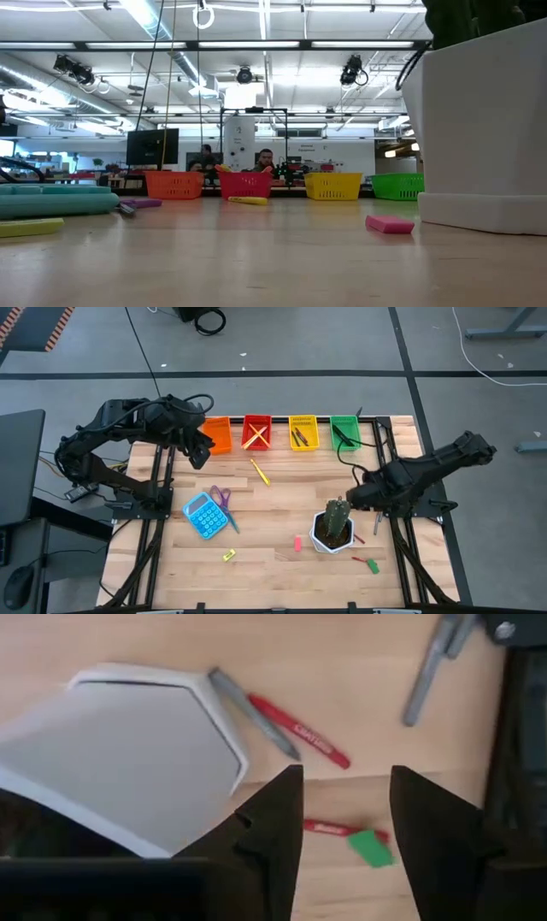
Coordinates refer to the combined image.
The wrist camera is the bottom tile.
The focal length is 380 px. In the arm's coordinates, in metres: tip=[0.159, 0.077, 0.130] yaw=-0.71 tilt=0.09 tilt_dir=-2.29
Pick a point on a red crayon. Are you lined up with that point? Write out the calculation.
Red crayon: at (300, 730)
Going straight down, the gripper lands at: (332, 646)
Gap right in the image ≈ -0.020 m
Gap up in the image ≈ -0.058 m
Image right, in the arm's axes = (cos(yaw), sin(yaw)) = (cos(-0.71), sin(-0.71)) = (0.758, -0.652)
Image up, in the arm's axes = (-sin(yaw), cos(yaw)) = (0.652, 0.758)
Move = gap right × image right + gap up × image up = -0.020 × (0.758, -0.652) + (-0.058) × (0.652, 0.758) = (-0.053, -0.031) m
Target = tip + move = (0.159, 0.077) + (-0.053, -0.031) = (0.106, 0.046) m
Distance to move = √((-0.053)² + (-0.031)²) = 0.061 m
Lined up (within 0.02 m)? 0.061 ≥ 0.02, so no
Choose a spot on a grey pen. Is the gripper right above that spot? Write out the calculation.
Grey pen: at (252, 713)
Going straight down, the gripper lands at: (332, 646)
Gap right in the image ≈ -0.052 m
Gap up in the image ≈ -0.045 m
Image right, in the arm's axes = (cos(yaw), sin(yaw)) = (cos(-0.71), sin(-0.71)) = (0.758, -0.652)
Image up, in the arm's axes = (-sin(yaw), cos(yaw)) = (0.652, 0.758)
Move = gap right × image right + gap up × image up = -0.052 × (0.758, -0.652) + (-0.045) × (0.652, 0.758) = (-0.069, 0.000) m
Target = tip + move = (0.159, 0.077) + (-0.069, 0.000) = (0.090, 0.077) m
Distance to move = √((-0.069)² + 0.000²) = 0.069 m
Lined up (within 0.02 m)? 0.069 ≥ 0.02, so no
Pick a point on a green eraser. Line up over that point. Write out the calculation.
Green eraser: at (367, 847)
Going straight down, the gripper lands at: (332, 646)
Gap right in the image ≈ 0.033 m
Gap up in the image ≈ -0.161 m
Image right, in the arm's axes = (cos(yaw), sin(yaw)) = (cos(-0.71), sin(-0.71)) = (0.758, -0.652)
Image up, in the arm's axes = (-sin(yaw), cos(yaw)) = (0.652, 0.758)
Move = gap right × image right + gap up × image up = 0.033 × (0.758, -0.652) + (-0.161) × (0.652, 0.758) = (-0.080, -0.144) m
Target = tip + move = (0.159, 0.077) + (-0.080, -0.144) = (0.079, -0.067) m
Distance to move = √((-0.080)² + (-0.144)²) = 0.165 m
Lined up to begin with (within 0.02 m)? 0.165 ≥ 0.02, so no
